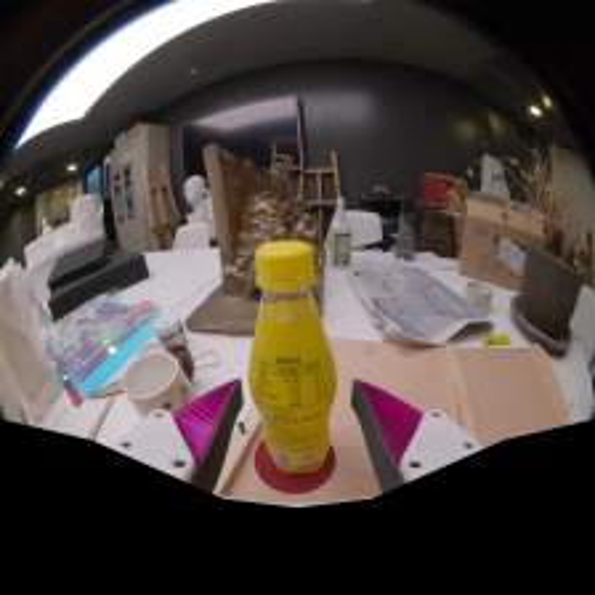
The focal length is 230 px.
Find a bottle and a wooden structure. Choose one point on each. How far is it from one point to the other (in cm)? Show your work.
Bottle: pixel (293, 378), depth ≈ 12.7 cm
Wooden structure: pixel (320, 203), depth ≈ 218.0 cm
Gap across the image ≈ 100.3 cm
Depth gap = 218.0 − 12.7 = 205.3 cm
Distance = √(gap across the image² + depth gap²) = √(100.3² + 205.3²) = 228.5 cm
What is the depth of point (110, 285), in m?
0.68
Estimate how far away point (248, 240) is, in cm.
54.2
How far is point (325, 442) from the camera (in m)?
0.18
